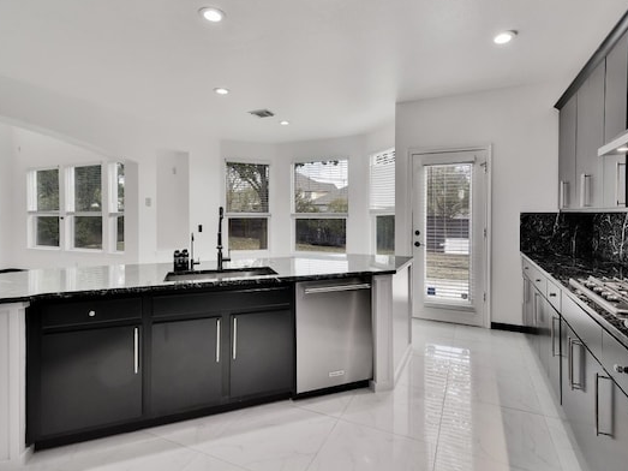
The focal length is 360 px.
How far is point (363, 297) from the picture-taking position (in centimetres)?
267

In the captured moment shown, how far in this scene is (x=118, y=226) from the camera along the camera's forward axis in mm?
6490

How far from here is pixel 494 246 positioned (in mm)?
4080

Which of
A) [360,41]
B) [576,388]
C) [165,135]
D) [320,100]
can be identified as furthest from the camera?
[165,135]

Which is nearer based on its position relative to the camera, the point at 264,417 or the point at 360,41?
the point at 264,417

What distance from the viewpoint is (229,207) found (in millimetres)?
6706

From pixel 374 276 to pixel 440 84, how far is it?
2433mm

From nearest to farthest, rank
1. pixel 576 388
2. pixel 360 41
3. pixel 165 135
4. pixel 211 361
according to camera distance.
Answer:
1. pixel 576 388
2. pixel 211 361
3. pixel 360 41
4. pixel 165 135

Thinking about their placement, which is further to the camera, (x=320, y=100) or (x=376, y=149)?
(x=376, y=149)

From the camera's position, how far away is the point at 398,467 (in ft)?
6.11

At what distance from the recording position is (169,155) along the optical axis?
19.7 feet

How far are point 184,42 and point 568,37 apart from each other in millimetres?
3102

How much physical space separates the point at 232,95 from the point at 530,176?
11.5ft

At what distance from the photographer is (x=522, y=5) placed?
7.86 ft

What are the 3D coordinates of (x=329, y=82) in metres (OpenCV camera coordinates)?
(0.17, -1.64, 3.80)

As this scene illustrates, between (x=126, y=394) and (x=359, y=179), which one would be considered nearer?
(x=126, y=394)

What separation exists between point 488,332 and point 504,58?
2.82 metres

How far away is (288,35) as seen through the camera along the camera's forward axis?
2.81m

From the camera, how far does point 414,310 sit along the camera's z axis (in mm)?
4515

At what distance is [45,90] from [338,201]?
430 cm

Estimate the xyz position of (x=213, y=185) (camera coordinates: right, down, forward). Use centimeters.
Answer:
(-179, -89, 639)

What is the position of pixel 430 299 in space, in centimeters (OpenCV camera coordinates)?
(144, 79, 443)

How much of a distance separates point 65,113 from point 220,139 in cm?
252
